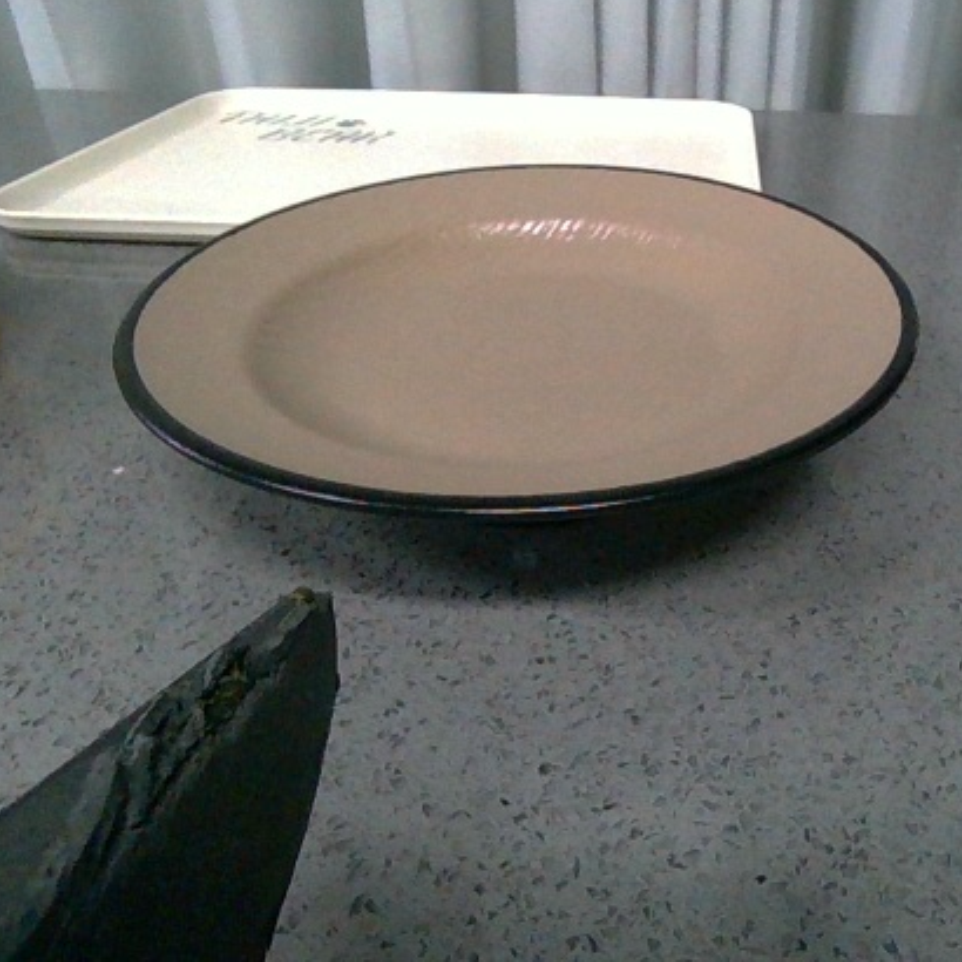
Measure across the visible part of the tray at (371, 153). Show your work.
True span ≈ 43.2 cm
Opposite edges: (1, 185), (751, 115)
Span in pixels = √((751 - 1)² + (185 - 115)²) = 753 px
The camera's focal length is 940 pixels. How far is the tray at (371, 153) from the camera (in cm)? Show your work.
Distance from the camera = focal length × true span / span in pixels = 940 × 43.2 / 753 = 53.9 cm
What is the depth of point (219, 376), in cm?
24.8
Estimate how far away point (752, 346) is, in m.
0.294
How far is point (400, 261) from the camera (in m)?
0.336
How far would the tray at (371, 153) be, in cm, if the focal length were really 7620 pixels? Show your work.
Distance from the camera = focal length × true span / span in pixels = 7620 × 43.2 / 753 = 437.2 cm
